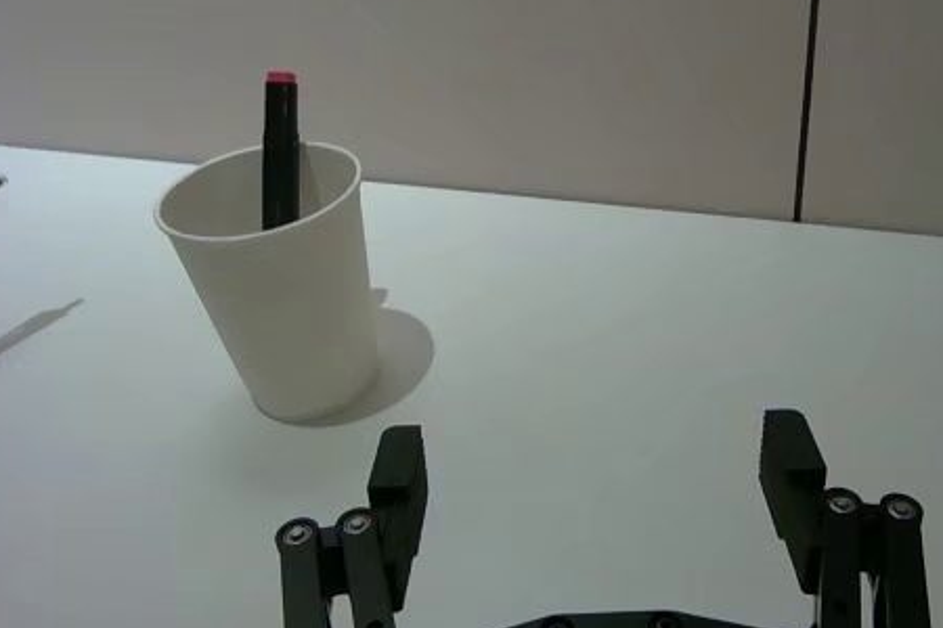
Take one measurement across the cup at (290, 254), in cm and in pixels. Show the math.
Physical span ≈ 13.2 cm
Edges: (235, 151), (363, 389)
Apparent span = sqrt((363 - 235)^2 + (389 - 151)^2) = 270 px
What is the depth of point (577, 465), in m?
0.37
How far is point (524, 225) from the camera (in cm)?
54.4
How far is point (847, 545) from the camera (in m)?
0.14
